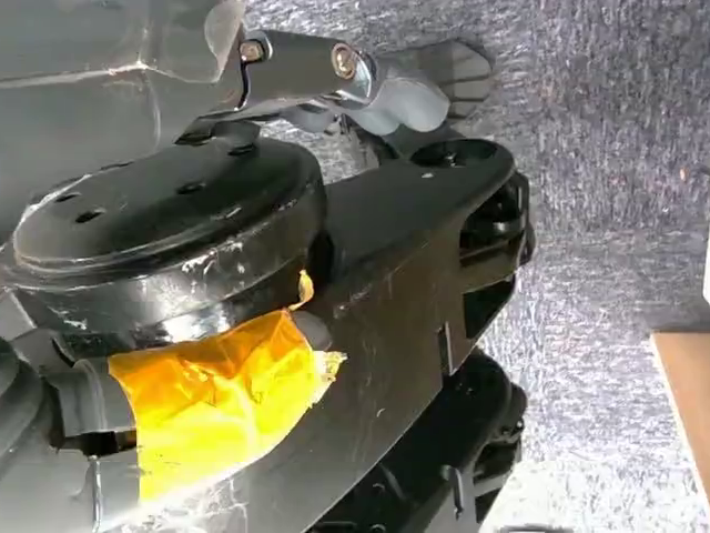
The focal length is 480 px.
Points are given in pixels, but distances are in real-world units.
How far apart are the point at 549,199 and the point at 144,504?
0.355 meters

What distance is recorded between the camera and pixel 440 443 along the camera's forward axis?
21.6 centimetres

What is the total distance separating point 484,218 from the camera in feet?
0.622

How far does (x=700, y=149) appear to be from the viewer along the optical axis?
342mm

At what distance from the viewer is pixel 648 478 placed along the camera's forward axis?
1.459ft

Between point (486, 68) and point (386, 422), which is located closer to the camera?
point (386, 422)

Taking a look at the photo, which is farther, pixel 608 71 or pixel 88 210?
pixel 608 71

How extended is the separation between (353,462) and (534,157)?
0.947ft

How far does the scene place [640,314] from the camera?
0.388m

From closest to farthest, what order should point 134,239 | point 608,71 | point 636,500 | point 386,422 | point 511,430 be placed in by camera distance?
point 134,239 → point 386,422 → point 511,430 → point 608,71 → point 636,500

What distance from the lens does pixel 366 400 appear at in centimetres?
15.0

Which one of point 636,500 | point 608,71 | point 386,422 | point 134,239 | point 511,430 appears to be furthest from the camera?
point 636,500

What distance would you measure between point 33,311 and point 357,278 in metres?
0.083

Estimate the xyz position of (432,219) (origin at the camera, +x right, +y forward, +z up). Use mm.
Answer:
(26, 164, 16)

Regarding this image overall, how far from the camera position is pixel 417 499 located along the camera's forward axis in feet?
0.664

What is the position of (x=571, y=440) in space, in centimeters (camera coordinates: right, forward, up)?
(19.7, 44.4, -15.9)

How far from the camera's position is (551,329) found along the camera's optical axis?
407 millimetres

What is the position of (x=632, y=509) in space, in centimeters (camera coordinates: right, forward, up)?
(26.4, 46.4, -23.1)

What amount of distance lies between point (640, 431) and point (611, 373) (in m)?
0.066

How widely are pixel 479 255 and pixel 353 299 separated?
0.222 feet

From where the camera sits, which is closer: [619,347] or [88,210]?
[88,210]

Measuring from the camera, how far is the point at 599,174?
1.181ft
